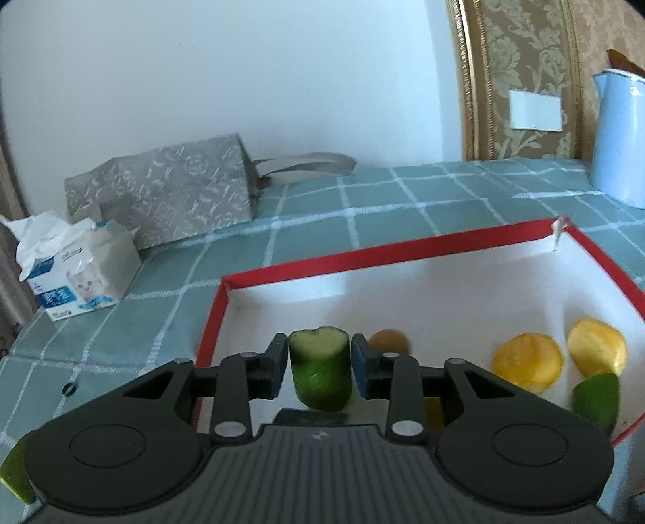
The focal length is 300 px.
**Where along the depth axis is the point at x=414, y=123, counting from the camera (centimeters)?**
~62 centimeters

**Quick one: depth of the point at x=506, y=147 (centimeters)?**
~56 centimeters

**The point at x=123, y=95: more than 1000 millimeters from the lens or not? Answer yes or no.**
No

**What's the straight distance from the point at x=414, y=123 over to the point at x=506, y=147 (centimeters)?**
~23 centimeters

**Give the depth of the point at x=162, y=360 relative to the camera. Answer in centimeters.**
~21 centimeters

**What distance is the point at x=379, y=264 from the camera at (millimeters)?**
~236 millimeters

